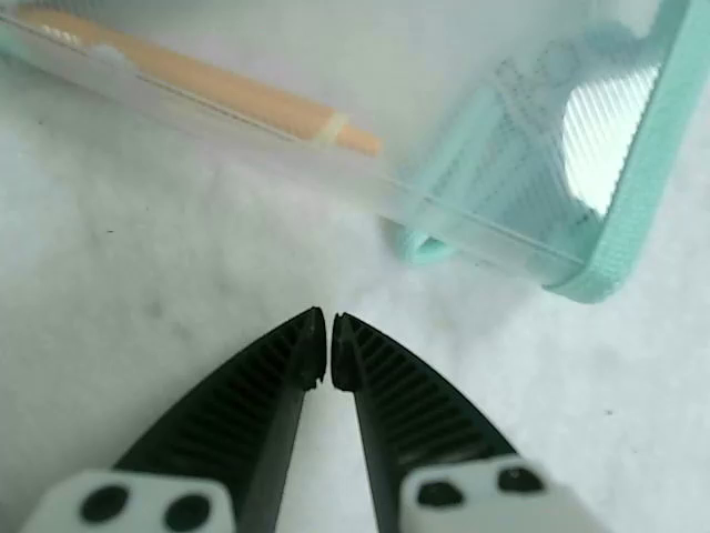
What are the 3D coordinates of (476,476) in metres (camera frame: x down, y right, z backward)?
(0.033, 0.017, -0.078)

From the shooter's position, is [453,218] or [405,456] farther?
[453,218]

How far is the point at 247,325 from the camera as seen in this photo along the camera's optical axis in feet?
0.588

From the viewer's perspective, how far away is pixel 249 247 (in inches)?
7.20

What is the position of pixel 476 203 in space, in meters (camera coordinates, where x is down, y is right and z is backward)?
(-0.024, 0.041, -0.187)

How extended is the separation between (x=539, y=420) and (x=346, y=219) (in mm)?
102

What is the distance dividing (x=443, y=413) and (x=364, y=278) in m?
0.091

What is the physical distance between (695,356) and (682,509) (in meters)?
0.055

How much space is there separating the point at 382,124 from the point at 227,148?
5.8 centimetres

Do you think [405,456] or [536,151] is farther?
[536,151]

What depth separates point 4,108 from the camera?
0.599 ft

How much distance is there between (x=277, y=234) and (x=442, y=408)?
0.106 meters

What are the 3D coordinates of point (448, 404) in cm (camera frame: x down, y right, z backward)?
(2.7, 1.6, -9.9)

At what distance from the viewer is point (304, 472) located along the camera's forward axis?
17.4 centimetres

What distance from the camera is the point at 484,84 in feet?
0.633

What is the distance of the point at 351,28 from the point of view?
0.639 feet

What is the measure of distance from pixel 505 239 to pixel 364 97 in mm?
75

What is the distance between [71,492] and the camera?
7.2cm

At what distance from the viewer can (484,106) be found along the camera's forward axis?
0.629 feet

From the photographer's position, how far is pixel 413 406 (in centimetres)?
9.8
